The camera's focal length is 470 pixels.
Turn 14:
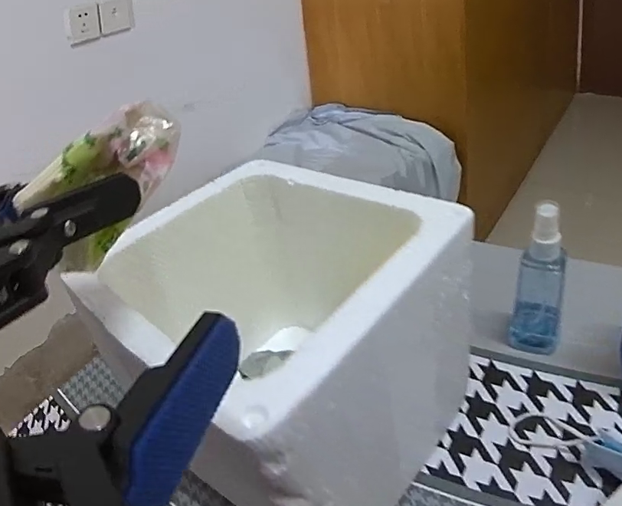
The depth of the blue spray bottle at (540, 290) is 12 inches.
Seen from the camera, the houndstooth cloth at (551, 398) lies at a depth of 12 inches.
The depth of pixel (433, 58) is 50 inches.
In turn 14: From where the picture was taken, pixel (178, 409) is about 4 inches away.
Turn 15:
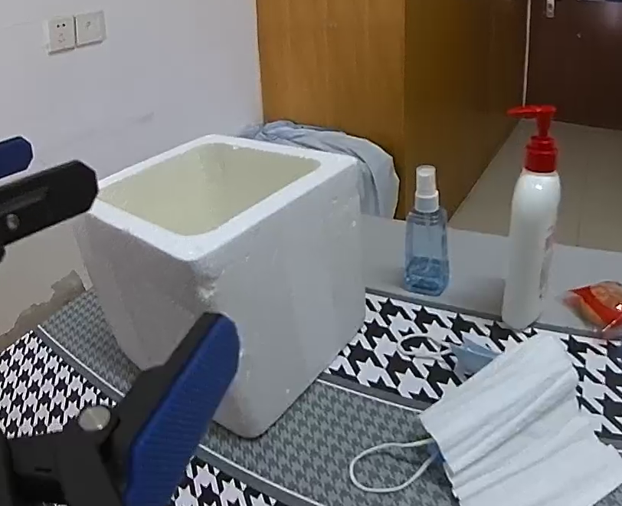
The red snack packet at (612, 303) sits 14 inches from the camera.
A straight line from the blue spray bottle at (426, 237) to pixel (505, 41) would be 107 inches long.
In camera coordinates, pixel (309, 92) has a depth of 63 inches.
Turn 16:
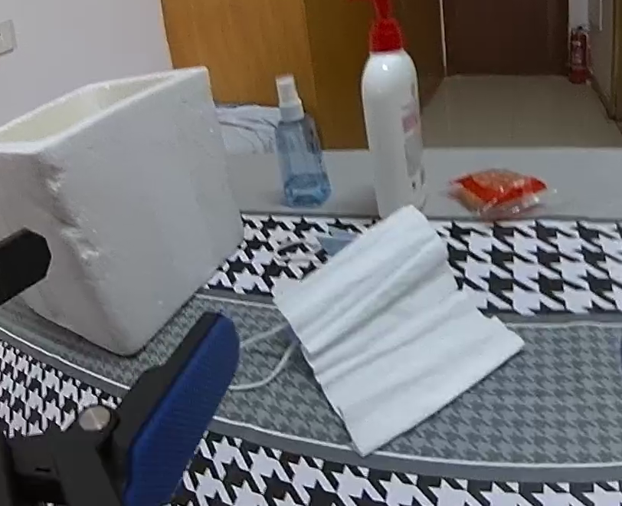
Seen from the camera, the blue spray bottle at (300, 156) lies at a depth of 18 inches.
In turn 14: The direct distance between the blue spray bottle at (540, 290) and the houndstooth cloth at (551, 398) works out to 3 inches.
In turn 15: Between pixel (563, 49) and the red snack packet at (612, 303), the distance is 139 inches.
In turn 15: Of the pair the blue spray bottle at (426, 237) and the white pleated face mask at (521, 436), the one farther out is the blue spray bottle.
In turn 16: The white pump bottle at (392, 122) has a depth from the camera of 14 inches.
